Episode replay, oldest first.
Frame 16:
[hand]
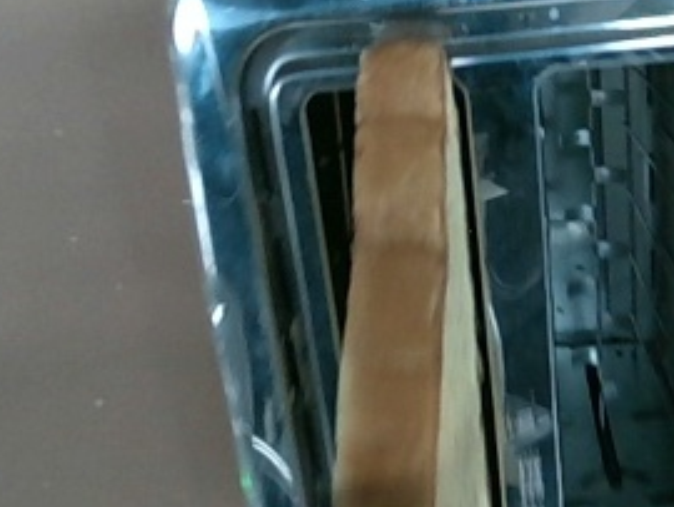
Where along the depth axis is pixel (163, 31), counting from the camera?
16.0 inches
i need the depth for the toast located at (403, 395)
7.0 inches
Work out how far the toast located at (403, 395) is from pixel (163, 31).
10.6 inches
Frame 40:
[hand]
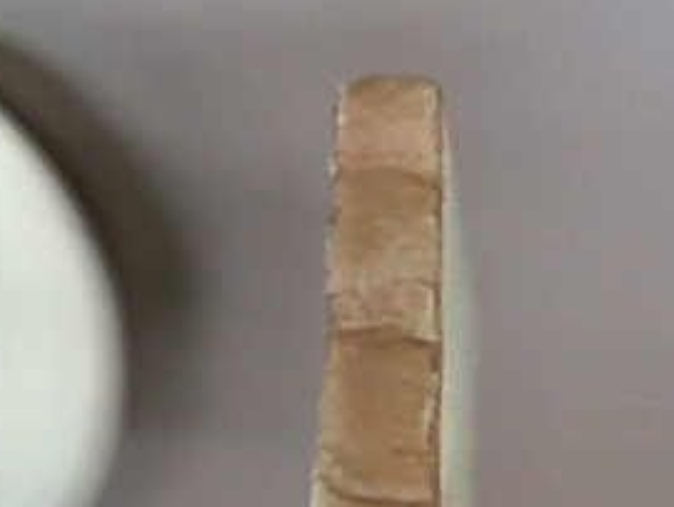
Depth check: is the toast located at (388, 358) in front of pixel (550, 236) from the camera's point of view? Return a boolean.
True
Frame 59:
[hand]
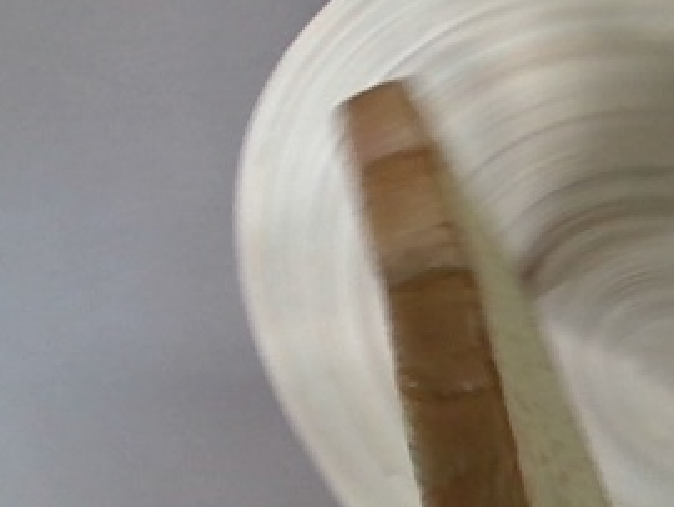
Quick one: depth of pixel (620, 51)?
8.5 inches
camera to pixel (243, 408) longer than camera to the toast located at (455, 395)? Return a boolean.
True
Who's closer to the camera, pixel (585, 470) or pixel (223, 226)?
Pixel (585, 470)
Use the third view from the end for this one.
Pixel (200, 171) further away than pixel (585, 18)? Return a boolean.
True
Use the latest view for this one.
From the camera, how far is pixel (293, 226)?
12.8 inches
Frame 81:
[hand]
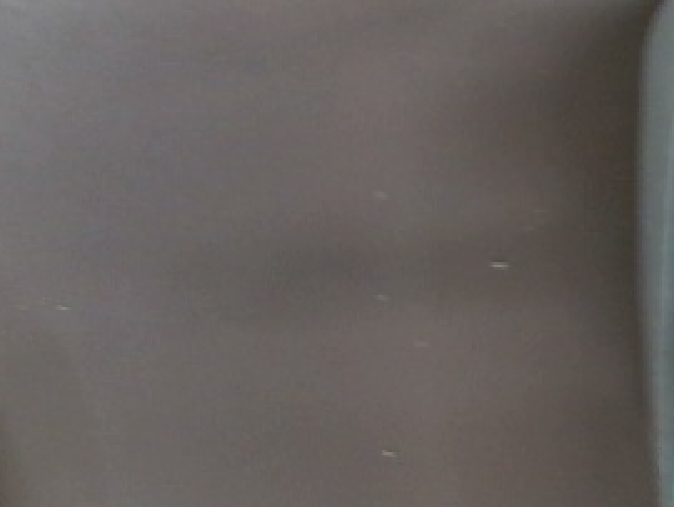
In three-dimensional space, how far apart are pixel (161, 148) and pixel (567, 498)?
9.9 inches
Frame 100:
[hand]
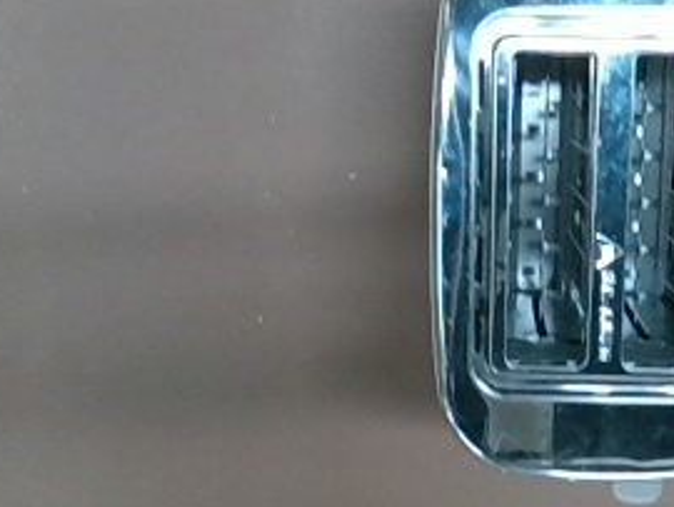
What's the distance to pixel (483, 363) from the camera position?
17.1 inches
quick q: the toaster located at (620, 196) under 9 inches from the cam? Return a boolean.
False
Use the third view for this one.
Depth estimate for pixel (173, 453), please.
21.6 inches
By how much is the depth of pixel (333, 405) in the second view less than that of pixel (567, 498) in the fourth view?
12.0 inches
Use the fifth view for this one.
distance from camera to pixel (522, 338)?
18.3 inches
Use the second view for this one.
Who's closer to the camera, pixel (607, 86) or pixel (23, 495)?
Pixel (607, 86)
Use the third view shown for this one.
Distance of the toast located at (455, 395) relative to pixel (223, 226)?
10.5 inches
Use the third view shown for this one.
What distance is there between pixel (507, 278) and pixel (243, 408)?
11.8 inches
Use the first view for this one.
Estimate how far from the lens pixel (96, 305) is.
17.8 inches
